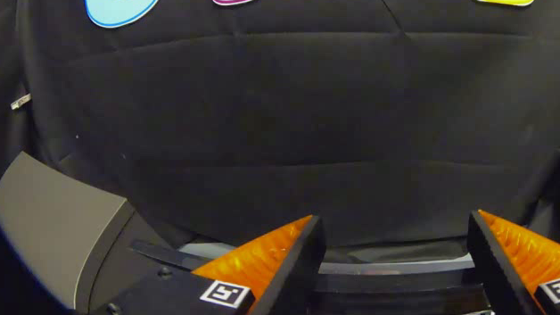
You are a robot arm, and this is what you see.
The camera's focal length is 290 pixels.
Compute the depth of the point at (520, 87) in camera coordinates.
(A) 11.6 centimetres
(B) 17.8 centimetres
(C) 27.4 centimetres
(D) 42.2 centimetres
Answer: D
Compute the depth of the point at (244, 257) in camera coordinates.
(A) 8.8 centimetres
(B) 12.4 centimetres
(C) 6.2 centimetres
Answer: B
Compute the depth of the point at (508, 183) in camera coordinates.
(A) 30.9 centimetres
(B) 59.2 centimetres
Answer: B
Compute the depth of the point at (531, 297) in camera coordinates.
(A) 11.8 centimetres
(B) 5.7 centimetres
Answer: B
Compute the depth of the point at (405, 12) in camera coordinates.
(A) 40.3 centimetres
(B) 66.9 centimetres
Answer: A
